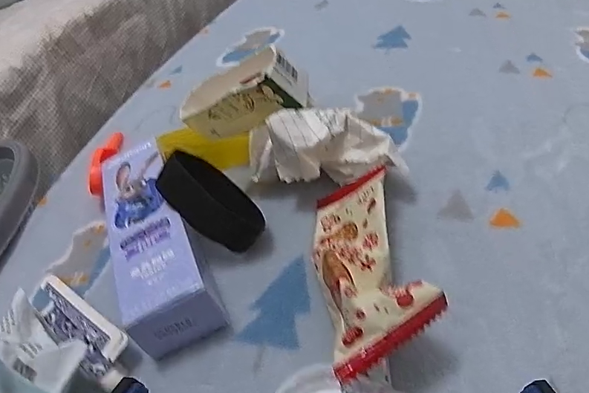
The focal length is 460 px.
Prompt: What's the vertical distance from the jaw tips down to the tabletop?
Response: Around 5.6 centimeters.

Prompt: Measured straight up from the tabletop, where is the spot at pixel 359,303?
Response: Around 4.5 centimeters.

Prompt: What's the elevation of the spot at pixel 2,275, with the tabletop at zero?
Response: Around 0.0 centimeters.

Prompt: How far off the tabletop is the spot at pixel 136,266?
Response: Around 3.2 centimeters.

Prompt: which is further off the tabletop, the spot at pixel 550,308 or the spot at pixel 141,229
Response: The spot at pixel 141,229.

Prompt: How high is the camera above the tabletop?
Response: Around 17.7 centimeters.

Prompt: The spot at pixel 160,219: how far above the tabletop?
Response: Around 3.2 centimeters.

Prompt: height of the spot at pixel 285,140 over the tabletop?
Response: Around 4.6 centimeters.

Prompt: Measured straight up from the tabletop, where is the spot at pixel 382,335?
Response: Around 4.0 centimeters.

